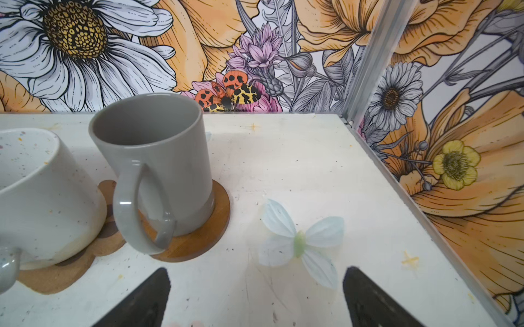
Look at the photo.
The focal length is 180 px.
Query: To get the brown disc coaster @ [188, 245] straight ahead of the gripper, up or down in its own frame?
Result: down
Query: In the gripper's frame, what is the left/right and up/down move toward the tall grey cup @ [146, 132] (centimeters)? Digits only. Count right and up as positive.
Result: -10.6, 4.0
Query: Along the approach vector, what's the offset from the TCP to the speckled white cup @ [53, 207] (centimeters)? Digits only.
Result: 6.1
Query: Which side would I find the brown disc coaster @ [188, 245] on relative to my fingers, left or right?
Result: left
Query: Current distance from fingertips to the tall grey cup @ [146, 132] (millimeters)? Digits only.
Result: 163
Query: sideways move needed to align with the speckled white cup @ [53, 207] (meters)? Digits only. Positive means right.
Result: -0.162
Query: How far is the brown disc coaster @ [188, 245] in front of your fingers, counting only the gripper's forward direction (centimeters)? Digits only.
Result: 8.2
